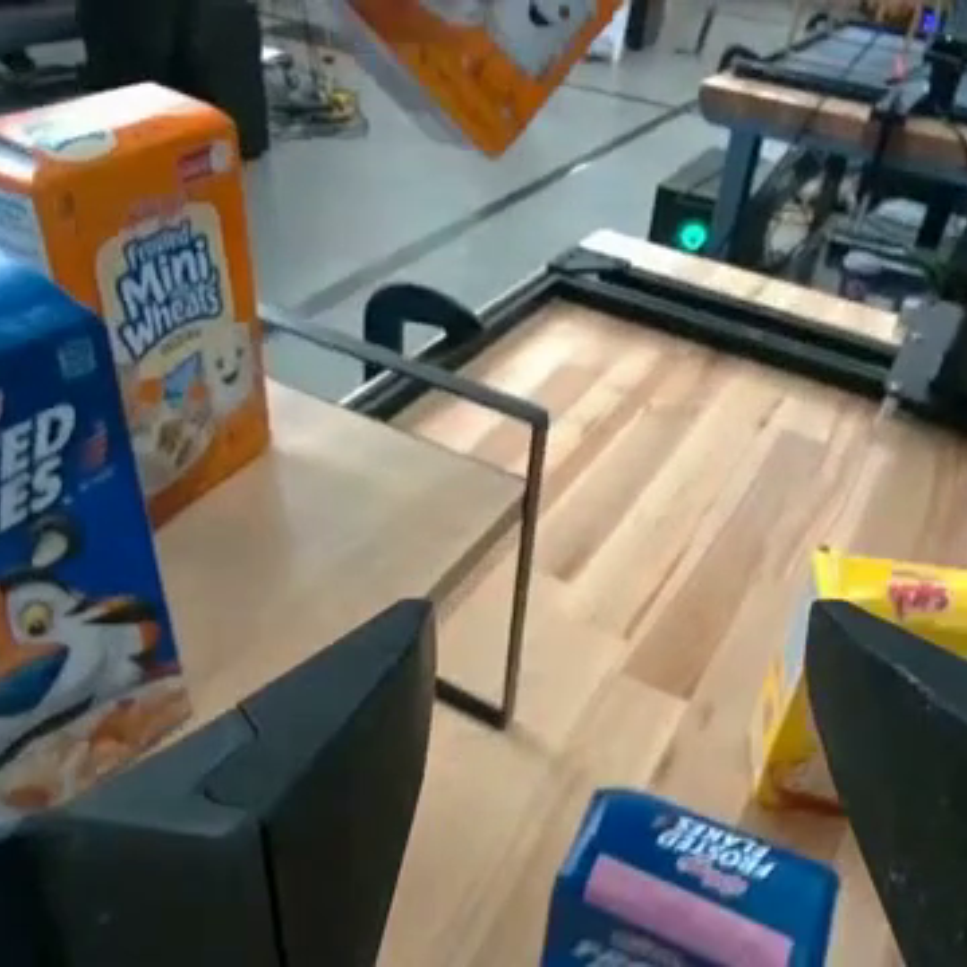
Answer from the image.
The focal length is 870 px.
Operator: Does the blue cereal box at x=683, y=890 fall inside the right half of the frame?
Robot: yes
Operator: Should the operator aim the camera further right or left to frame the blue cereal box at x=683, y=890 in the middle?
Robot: right
